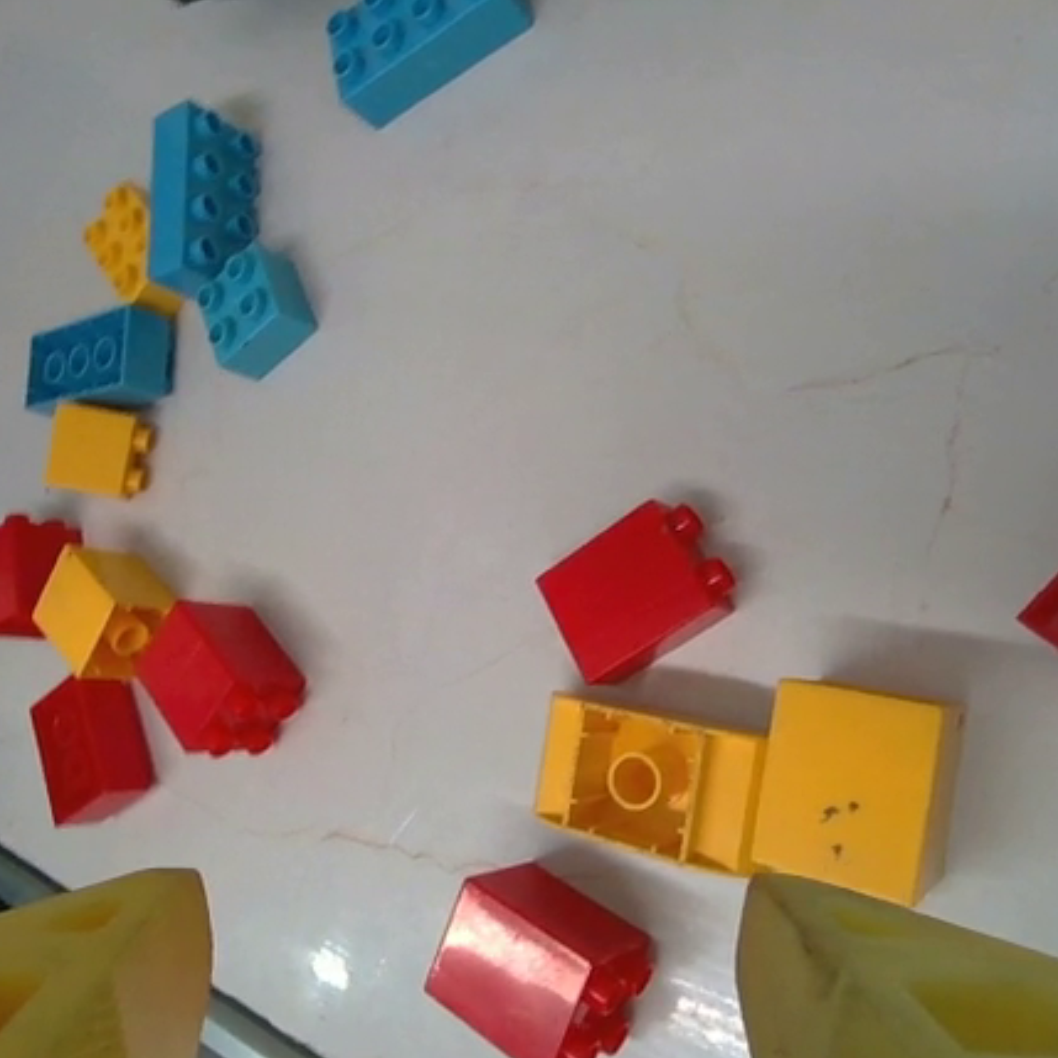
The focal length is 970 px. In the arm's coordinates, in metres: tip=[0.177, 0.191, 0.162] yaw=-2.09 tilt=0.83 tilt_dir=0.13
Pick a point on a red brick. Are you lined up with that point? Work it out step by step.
Red brick: at (637, 588)
Spot straight below the gripper: (808, 823)
Gap right in the picture ≈ -0.042 m
Gap up in the picture ≈ 0.052 m
Picture right, in the arm's axes = (cos(yaw), sin(yaw)) = (cos(-2.09), sin(-2.09)) = (-0.496, -0.868)
Picture up, in the arm's axes = (-sin(yaw), cos(yaw)) = (0.868, -0.496)
Move = gap right × picture right + gap up × picture up = -0.042 × (-0.496, -0.868) + 0.052 × (0.868, -0.496) = (0.066, 0.011) m
Goal = tip + move = (0.177, 0.191) + (0.066, 0.011) = (0.243, 0.202) m
Length of the move = √(0.066² + 0.011²) = 0.067 m
Lined up (within 0.02 m)? 0.067 ≥ 0.02, so no
